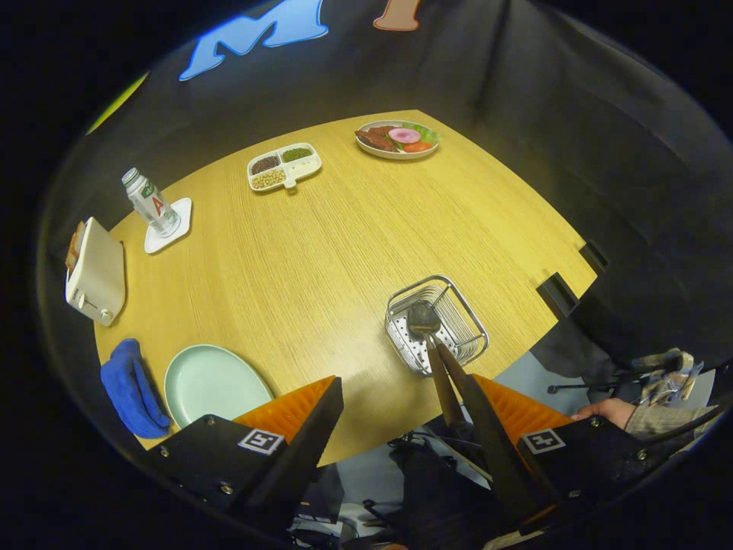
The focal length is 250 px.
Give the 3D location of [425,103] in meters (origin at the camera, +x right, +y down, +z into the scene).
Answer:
(0.174, -0.719, 0.660)

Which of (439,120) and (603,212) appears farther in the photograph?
(439,120)

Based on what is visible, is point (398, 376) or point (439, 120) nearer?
point (398, 376)

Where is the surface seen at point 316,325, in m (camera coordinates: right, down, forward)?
(-0.069, 0.078, 0.323)

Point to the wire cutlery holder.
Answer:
[466,334]

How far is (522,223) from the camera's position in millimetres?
411

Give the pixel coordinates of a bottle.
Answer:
[150, 203]

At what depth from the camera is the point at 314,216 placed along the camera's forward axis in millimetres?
423

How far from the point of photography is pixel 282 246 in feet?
1.282

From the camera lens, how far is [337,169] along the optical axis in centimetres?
49.4

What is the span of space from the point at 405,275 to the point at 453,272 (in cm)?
7.6

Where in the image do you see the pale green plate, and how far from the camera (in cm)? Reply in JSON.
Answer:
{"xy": [215, 382], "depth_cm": 26.2}

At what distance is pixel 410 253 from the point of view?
1.244 ft

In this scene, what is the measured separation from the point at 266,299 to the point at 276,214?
0.627 ft

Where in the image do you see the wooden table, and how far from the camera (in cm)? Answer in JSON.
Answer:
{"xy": [341, 245], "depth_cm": 39.0}

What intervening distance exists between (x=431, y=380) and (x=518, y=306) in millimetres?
185

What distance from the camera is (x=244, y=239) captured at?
0.398 m

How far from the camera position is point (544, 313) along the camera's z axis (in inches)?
12.21

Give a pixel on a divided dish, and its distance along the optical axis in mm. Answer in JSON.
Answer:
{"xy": [285, 165], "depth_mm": 486}

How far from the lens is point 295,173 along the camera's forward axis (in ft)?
1.552

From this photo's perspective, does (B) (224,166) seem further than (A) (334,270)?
Yes

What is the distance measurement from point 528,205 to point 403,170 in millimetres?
296

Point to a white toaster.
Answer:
(95,275)
